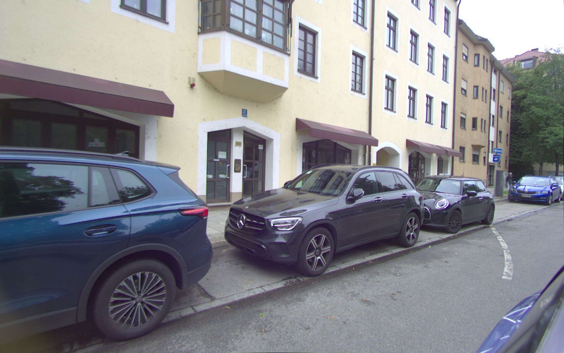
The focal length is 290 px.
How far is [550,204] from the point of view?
14.7 m

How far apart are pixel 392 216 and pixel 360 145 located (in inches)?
368

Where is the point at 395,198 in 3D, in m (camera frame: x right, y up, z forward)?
(2.24, -0.47, 5.58)

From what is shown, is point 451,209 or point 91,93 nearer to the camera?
point 91,93

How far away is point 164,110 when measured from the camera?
7169 mm

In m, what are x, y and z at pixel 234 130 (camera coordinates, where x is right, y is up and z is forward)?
(-1.49, 1.39, 9.83)

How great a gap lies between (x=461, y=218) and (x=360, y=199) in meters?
4.47

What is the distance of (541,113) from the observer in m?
32.6

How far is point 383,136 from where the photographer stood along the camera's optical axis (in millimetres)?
15770

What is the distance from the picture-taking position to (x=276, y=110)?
10626mm

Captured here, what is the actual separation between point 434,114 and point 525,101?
1266 inches

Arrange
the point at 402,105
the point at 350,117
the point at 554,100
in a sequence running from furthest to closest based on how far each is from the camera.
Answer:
the point at 554,100
the point at 402,105
the point at 350,117

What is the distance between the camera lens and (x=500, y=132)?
32453 millimetres

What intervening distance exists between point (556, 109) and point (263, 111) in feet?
128

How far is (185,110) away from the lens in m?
8.36

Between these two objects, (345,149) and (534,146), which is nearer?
(345,149)

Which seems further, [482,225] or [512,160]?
[512,160]

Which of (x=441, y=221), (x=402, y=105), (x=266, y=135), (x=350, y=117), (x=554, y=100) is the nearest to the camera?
(x=441, y=221)

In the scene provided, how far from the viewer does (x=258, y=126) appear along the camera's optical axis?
33.1ft

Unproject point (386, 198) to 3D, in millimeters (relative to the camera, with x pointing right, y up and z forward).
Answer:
(1981, -446, 5342)

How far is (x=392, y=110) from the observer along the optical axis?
54.0ft

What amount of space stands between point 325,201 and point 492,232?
5975mm

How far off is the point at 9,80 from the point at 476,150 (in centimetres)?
3203
